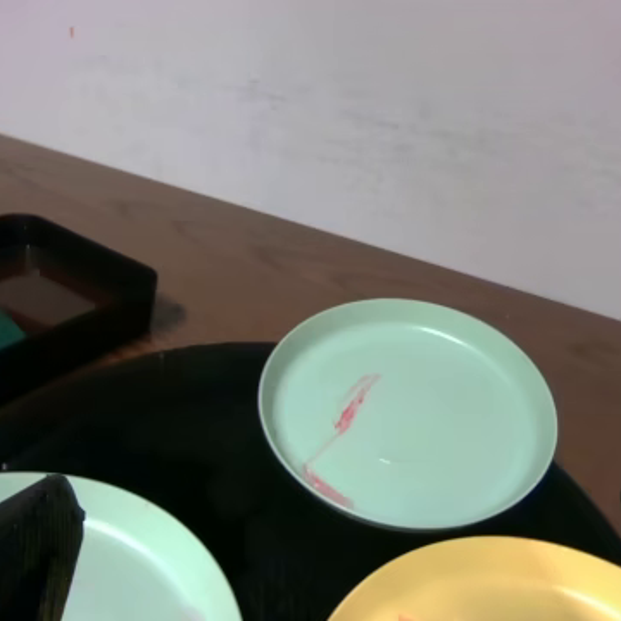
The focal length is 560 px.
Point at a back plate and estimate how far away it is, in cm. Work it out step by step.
Pixel: (407, 411)
Opposite edges: (259, 414), (556, 414)
Size in pixels = 556 - 259 = 297 px
Real size ≈ 18.5 cm
Distance = focal length · real size / size in pixels = 560 · 18.5 / 297 = 34.9 cm
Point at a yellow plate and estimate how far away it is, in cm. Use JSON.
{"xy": [499, 585], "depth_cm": 27.1}
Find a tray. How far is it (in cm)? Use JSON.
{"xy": [206, 451], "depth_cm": 32.8}
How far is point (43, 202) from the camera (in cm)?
63.0
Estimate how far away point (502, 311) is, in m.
0.555
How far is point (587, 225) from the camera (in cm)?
55.1
